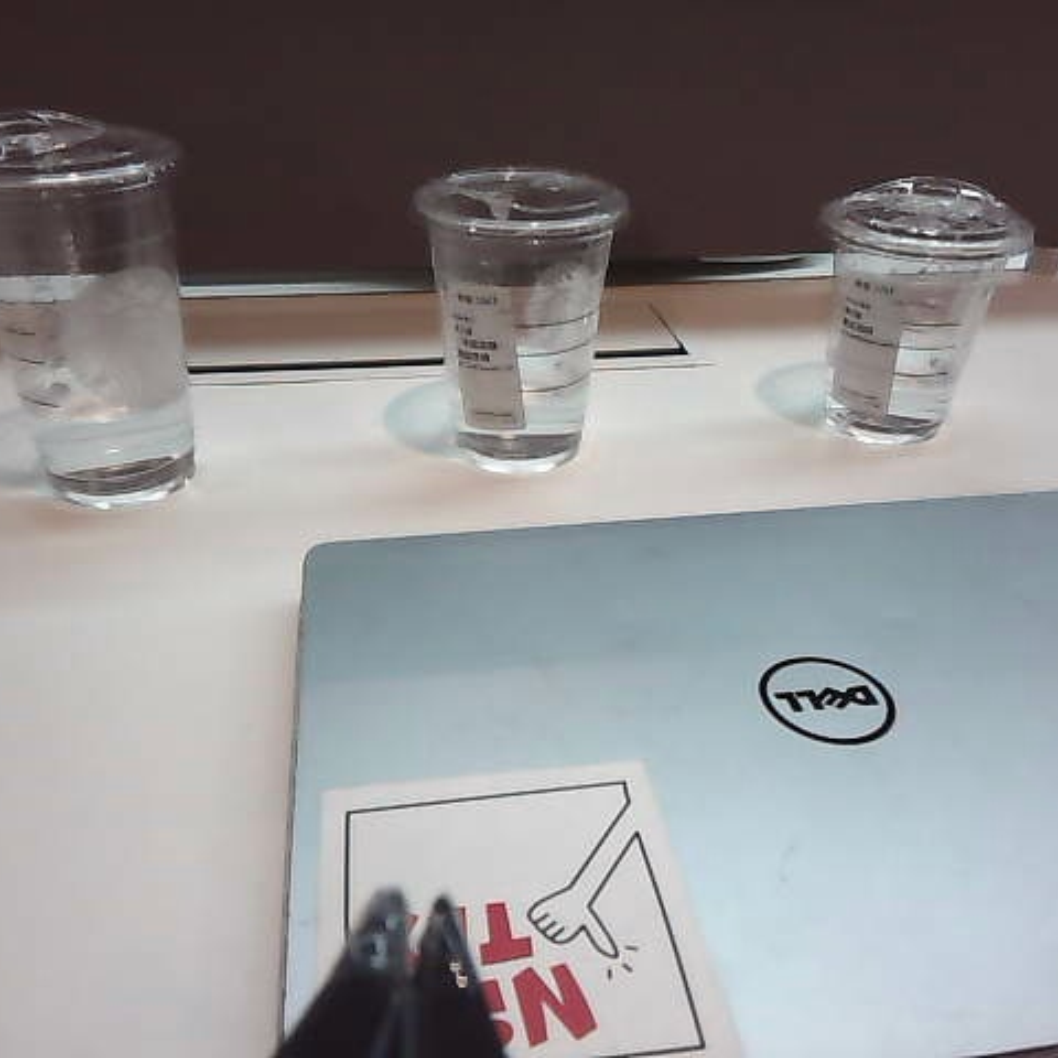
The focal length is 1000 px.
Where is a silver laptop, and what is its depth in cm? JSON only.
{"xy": [907, 717], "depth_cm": 31.2}
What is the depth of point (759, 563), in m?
0.384
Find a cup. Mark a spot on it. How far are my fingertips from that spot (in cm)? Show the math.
Where the fingertips would meet: at (414, 932), depth ≈ 9.5 cm
Cup: at (60, 197), depth ≈ 37.5 cm
Forward = object depth - fingertip depth = 37.5 - 9.5 = 28.0 cm
Right of the fingertips ≈ -15.9 cm
Down from the fingertips ≈ -16.3 cm
Total distance = sqrt(forward^2 + right^2 + down^2) = sqrt(28.0^2 + (-15.9)^2 + (-16.3)^2) = 36.1 cm
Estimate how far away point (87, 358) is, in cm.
41.5
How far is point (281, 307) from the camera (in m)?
0.691
